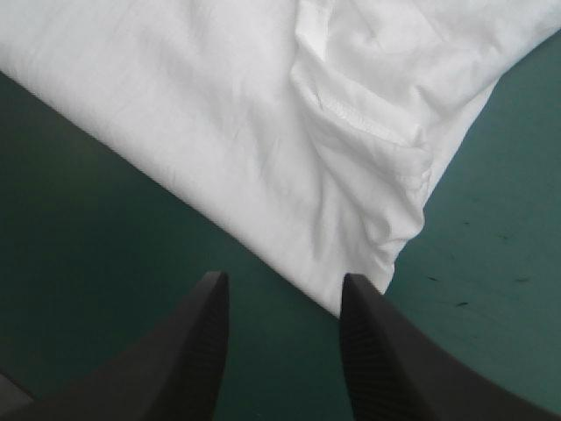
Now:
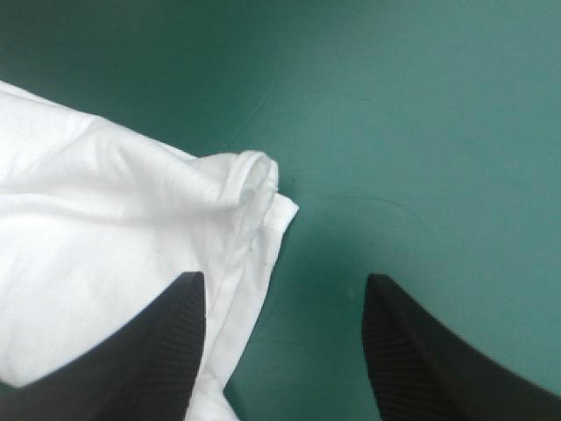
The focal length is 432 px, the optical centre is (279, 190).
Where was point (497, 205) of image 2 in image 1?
out of view
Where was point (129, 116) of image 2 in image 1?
out of view
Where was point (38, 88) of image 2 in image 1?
out of view
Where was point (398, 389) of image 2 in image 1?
on the gripper
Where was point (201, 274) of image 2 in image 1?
on the gripper
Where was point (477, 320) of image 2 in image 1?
out of view
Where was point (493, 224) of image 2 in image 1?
out of view
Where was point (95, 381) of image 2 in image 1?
on the gripper
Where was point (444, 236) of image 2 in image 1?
out of view
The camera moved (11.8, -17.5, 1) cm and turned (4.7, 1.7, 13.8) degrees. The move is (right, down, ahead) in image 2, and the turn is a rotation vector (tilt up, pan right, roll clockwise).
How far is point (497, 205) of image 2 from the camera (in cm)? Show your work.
In image 1: out of view, so can't triangulate
Depth by eye ≈ 22.8 cm
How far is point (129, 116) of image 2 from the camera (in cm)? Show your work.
In image 1: out of view, so can't triangulate
Depth by eye ≈ 25.2 cm
